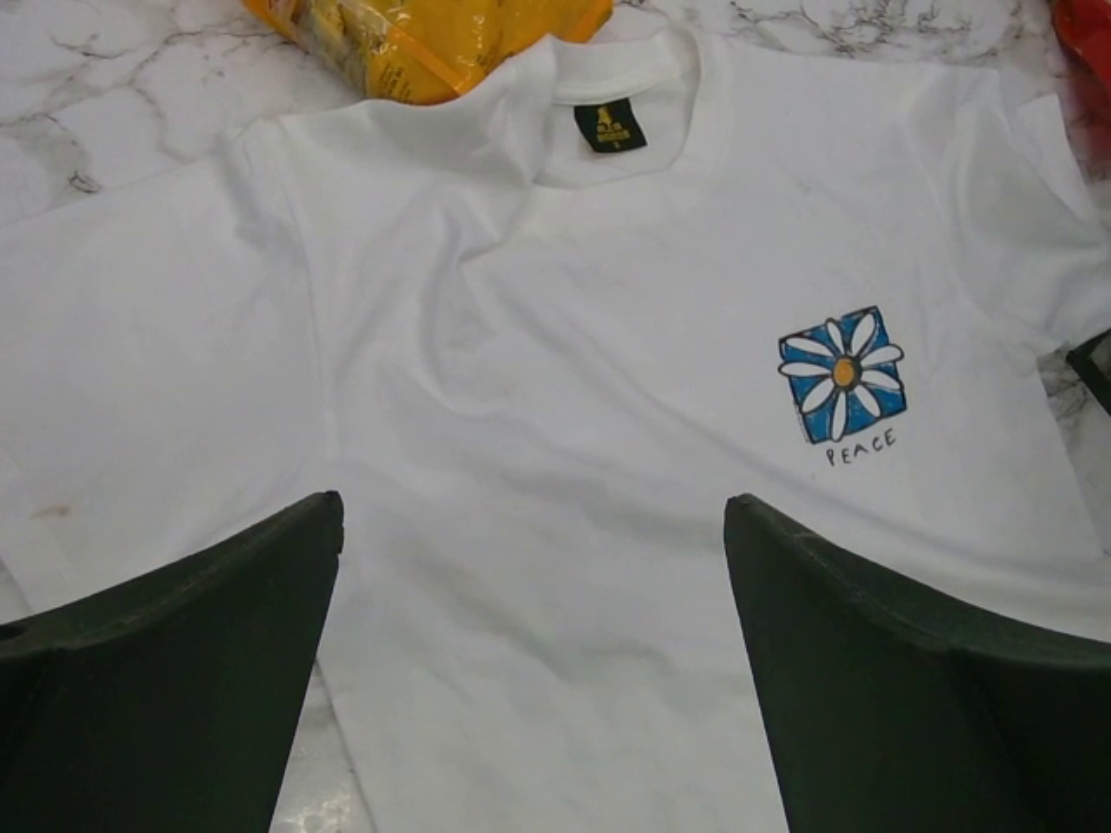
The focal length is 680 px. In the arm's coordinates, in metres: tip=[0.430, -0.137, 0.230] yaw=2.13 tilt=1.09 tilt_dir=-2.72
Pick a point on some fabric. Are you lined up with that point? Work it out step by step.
Fabric: at (539, 346)
Where the gripper would land if it went straight down: (444, 540)
Offset right in the picture ≈ 0.047 m
Offset up in the picture ≈ 0.103 m
Picture right, in the arm's axes = (cos(yaw), sin(yaw)) = (cos(2.13), sin(2.13)) = (-0.531, 0.848)
Picture up, in the arm's axes = (-sin(yaw), cos(yaw)) = (-0.848, -0.531)
Move = offset right * picture right + offset up * picture up = 0.047 * (-0.531, 0.848) + 0.103 * (-0.848, -0.531) = (-0.112, -0.015) m
Target = tip + move = (0.430, -0.137) + (-0.112, -0.015) = (0.318, -0.152) m
Distance to move = sqrt((-0.112)^2 + (-0.015)^2) = 0.113 m
Lined up (within 0.02 m)? 0.113 >= 0.02, so no
